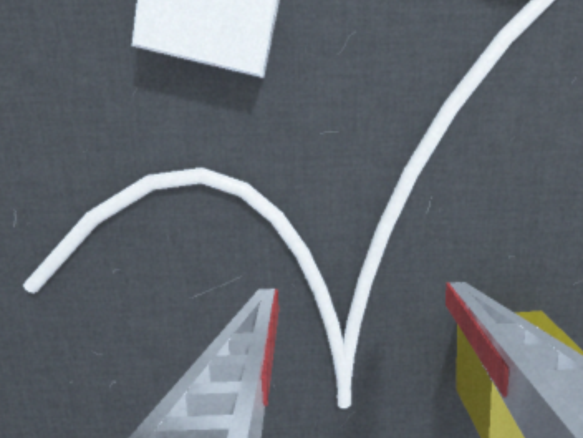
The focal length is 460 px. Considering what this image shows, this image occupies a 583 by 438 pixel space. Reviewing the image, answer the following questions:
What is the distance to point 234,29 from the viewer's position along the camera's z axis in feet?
0.468

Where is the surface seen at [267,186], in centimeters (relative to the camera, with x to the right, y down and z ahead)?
(-0.9, -1.2, 17.4)

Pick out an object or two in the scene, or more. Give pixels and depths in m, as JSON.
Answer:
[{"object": "block", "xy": [206, 10], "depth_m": 0.141}]

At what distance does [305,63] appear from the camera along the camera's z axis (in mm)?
160

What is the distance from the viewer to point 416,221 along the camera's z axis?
0.583 feet

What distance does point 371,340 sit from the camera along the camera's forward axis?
194 mm

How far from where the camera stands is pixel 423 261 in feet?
0.600

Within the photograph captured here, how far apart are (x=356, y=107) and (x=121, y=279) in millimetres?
114

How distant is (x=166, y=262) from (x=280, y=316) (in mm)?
51

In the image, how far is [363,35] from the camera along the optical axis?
157mm

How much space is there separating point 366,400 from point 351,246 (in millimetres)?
73

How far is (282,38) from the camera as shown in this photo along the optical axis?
0.158 metres

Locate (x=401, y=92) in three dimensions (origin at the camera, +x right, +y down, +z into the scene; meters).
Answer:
(0.040, -0.046, 0.163)

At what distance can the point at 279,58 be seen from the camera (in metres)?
0.160

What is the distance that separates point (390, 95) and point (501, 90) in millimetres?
41
